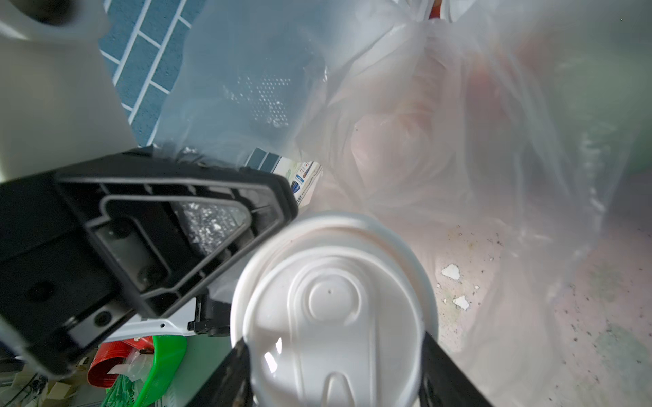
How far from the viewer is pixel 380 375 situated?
0.079 m

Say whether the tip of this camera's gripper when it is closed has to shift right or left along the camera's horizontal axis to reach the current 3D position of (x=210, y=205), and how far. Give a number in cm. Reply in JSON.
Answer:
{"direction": "left", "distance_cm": 4.3}

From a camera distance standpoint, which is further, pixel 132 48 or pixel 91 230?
pixel 132 48

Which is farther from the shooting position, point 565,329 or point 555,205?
point 555,205

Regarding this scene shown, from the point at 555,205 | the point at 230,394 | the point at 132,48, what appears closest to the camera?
the point at 230,394

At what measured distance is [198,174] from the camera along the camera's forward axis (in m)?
0.078

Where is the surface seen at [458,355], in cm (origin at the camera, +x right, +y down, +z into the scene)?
(15.3, 16.0, 27.1)

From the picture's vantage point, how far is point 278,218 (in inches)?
3.09

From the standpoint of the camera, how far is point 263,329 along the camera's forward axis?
0.274 feet

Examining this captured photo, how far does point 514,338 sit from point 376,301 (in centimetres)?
26.2

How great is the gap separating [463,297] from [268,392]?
0.913 ft

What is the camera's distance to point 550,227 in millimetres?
251

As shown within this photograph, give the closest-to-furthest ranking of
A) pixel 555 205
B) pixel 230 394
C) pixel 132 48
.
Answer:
pixel 230 394, pixel 555 205, pixel 132 48

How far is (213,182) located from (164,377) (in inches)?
30.98

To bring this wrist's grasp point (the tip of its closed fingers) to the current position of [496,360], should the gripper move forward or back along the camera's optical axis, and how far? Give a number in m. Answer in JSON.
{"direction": "forward", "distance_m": 0.154}

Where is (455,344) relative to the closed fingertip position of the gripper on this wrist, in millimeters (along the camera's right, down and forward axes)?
(151, 99, 180)

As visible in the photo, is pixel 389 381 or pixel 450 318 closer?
pixel 389 381

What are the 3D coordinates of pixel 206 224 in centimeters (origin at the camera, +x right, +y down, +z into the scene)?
(-4.6, 0.5, 8.7)

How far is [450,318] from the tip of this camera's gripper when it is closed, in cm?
25.4

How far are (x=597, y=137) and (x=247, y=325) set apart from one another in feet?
1.232

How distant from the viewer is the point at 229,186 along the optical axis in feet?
0.258

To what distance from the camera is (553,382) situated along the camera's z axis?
22.0cm

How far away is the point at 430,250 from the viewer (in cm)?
32.0

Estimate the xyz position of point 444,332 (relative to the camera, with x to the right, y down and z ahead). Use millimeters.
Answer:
(143, 141, 286)

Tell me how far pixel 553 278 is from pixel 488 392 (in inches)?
5.24

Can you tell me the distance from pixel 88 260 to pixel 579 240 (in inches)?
14.80

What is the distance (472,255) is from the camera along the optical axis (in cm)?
28.9
